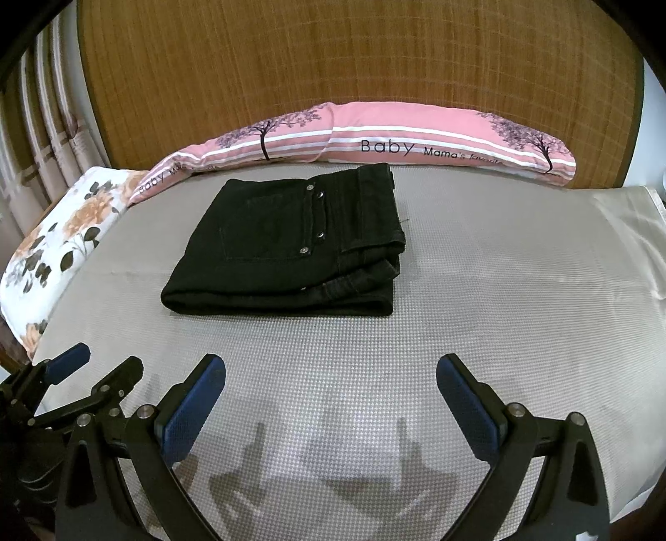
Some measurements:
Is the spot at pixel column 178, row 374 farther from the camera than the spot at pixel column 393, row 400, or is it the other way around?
The spot at pixel column 178, row 374.
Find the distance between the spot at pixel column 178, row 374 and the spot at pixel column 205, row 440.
Around 3.0 in.
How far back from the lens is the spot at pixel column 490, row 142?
Around 14.3 in.
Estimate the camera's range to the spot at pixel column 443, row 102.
Around 17.8 in.
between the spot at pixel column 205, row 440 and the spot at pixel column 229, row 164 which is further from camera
The spot at pixel column 229, row 164.
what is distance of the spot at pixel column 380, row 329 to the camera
Around 9.1 in.
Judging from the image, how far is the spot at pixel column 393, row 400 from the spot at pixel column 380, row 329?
Around 2.7 in.
